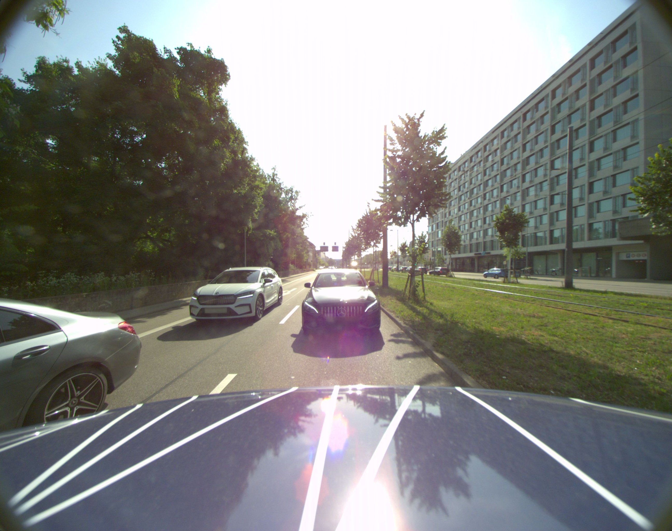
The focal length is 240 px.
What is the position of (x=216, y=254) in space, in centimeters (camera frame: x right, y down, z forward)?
(-882, -100, 1729)

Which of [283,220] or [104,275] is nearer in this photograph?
[104,275]

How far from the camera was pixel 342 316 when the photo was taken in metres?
4.86

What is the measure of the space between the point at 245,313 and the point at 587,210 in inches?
1826

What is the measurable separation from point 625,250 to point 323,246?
175ft

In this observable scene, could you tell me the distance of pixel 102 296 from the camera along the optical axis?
752 cm

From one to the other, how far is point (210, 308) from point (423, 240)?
37.9 m

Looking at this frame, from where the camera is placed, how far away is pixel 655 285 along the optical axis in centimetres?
2209

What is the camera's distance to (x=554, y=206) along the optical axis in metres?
37.6

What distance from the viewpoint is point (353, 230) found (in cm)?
2915

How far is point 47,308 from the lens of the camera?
6.08m

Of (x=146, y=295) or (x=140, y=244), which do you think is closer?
(x=146, y=295)

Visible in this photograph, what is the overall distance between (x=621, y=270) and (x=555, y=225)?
32.2 feet

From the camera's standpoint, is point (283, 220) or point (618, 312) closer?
point (618, 312)

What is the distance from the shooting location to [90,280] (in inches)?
354

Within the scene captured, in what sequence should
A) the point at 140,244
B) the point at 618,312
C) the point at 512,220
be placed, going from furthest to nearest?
1. the point at 140,244
2. the point at 512,220
3. the point at 618,312

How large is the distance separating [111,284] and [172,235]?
17406mm

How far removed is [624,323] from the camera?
20.3 ft

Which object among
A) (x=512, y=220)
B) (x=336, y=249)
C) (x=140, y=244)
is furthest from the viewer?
(x=336, y=249)

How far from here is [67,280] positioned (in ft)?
25.5

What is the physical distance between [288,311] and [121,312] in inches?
224

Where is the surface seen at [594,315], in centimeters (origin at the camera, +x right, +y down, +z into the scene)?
(800, 146, 734)

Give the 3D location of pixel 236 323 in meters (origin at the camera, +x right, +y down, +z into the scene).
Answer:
(-2.64, 1.46, 6.17)
